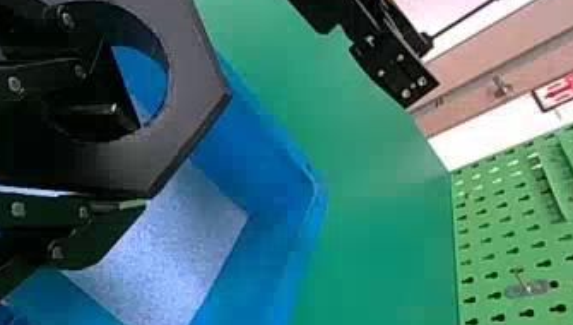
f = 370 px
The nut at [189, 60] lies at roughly 0.144 m from the camera.
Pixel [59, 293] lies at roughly 0.159 m from the camera.
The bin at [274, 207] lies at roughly 0.366 m from the camera.
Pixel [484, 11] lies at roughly 1.758 m from the camera.
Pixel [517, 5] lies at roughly 1.595 m from the camera.
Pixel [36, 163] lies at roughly 0.129 m from the camera.
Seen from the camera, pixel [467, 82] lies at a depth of 1.733 m.
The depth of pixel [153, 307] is 0.276 m.
